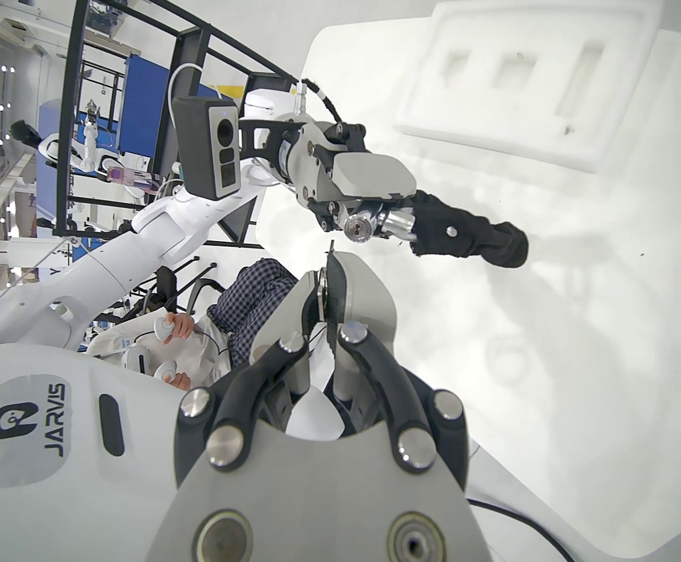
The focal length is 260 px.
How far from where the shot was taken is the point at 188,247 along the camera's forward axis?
17.47 inches

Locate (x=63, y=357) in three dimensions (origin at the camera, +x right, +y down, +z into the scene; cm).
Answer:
(-28.5, 9.1, 25.7)

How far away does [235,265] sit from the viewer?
209.7 centimetres

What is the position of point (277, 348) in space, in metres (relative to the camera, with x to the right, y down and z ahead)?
(-0.017, 0.025, 0.083)

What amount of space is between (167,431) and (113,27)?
6837 millimetres

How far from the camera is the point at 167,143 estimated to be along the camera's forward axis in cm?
109.6

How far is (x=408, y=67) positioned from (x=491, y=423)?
2.087 ft

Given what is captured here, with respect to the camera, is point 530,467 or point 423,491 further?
point 530,467

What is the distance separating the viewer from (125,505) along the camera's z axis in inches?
7.19

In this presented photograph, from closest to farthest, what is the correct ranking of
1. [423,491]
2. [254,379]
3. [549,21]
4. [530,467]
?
1. [423,491]
2. [254,379]
3. [549,21]
4. [530,467]

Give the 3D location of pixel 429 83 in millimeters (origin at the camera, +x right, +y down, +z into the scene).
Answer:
(167, -315, 404)

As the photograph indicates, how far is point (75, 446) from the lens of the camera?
0.616 feet

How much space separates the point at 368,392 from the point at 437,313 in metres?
0.400

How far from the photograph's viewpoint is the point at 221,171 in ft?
0.612

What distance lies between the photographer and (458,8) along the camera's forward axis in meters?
0.353

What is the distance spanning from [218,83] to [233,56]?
0.865 feet

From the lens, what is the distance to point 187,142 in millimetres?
173

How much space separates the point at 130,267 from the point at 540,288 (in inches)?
25.06

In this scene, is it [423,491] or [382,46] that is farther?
[382,46]

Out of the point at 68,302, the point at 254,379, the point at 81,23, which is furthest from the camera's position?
the point at 81,23

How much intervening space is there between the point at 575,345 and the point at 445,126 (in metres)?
0.362

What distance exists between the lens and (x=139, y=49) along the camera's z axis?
13.214 ft

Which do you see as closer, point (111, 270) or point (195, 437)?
point (195, 437)
